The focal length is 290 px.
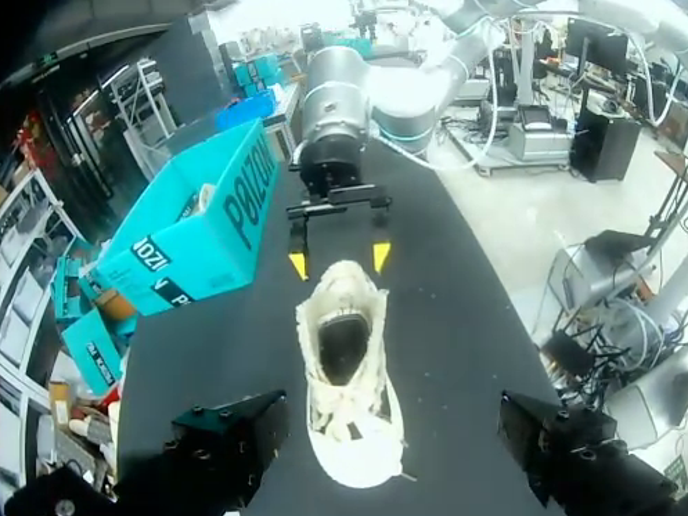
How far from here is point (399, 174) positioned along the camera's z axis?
0.59 meters

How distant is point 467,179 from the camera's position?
1.69 metres

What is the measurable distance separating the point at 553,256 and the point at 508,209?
15.56 inches

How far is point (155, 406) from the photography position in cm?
35.8

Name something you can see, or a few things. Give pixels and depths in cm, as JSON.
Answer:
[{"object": "shoe", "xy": [346, 388], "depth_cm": 22.9}]

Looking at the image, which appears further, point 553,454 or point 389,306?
point 389,306

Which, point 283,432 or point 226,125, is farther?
point 226,125

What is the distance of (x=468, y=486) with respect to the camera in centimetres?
20.4

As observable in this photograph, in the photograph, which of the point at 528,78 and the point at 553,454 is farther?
the point at 528,78

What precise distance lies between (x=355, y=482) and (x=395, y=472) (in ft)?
0.13

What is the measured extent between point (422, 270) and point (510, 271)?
3.189 feet

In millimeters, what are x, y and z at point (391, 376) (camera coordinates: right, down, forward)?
(52, 135, 311)

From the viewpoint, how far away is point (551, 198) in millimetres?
1434

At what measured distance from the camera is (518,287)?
3.560ft

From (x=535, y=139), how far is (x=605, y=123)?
535 millimetres

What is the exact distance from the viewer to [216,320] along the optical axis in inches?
17.32

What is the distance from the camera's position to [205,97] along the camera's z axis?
1.44 metres

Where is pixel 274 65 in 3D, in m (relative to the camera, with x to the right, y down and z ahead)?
(-0.513, -1.296, 1.624)
